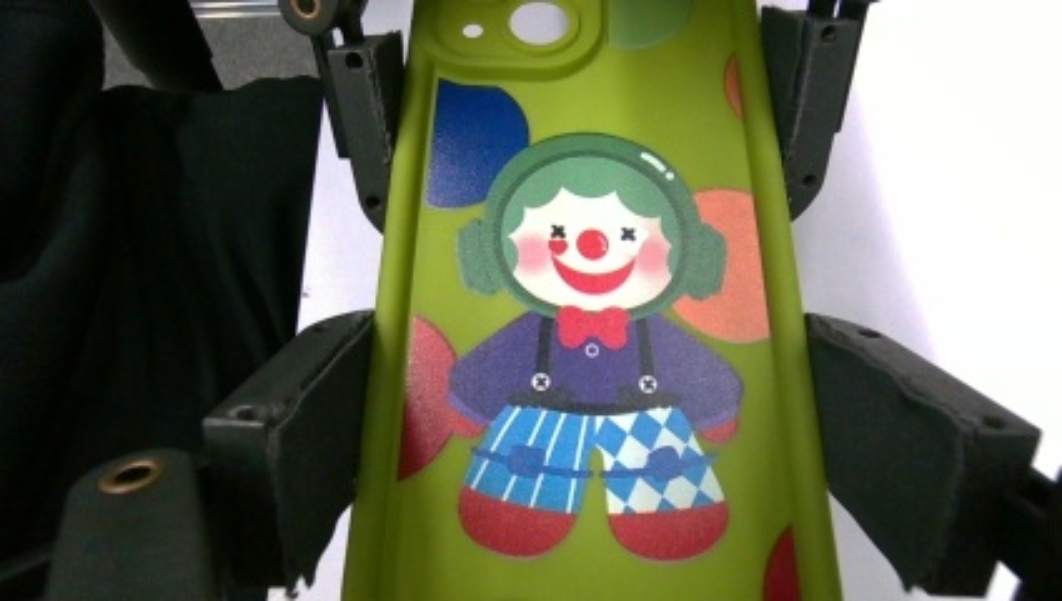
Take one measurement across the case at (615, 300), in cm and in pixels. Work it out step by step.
Actual size ≈ 6.5 cm
Opposite edges: (379, 300), (797, 300)
Size in pixels = 797 - 379 = 418 px
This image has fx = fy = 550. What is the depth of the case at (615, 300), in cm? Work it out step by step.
Depth = focal length × actual size / size in pixels = 550 × 6.5 / 418 = 8.6 cm
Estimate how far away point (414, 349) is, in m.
0.08
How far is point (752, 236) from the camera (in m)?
0.09
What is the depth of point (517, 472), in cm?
7.8
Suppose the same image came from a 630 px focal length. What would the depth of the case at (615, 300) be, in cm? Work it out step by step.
Depth = focal length × actual size / size in pixels = 630 × 6.5 / 418 = 9.8 cm
